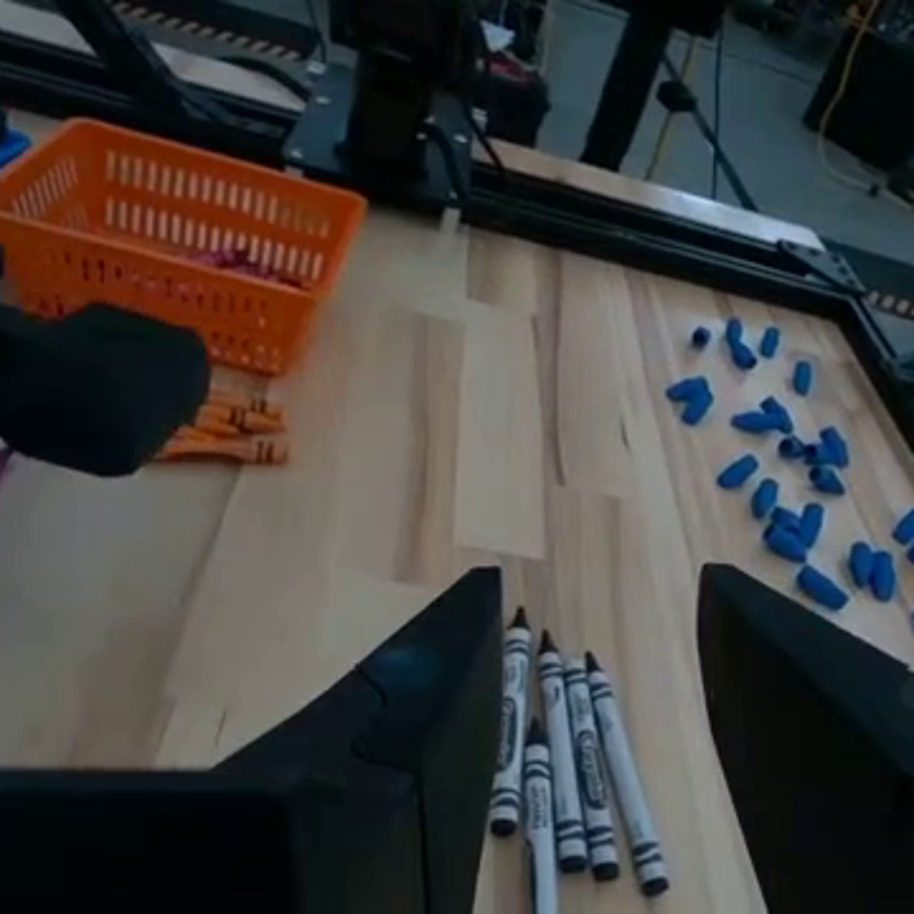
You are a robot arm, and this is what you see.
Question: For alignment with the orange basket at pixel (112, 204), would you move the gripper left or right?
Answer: Pretty sure it's left.

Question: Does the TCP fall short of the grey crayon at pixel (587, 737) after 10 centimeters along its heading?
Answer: Yes

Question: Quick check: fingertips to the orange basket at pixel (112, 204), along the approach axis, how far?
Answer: Something like 0.361 meters.

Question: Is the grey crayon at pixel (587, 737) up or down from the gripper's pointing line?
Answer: The gripper should go down.

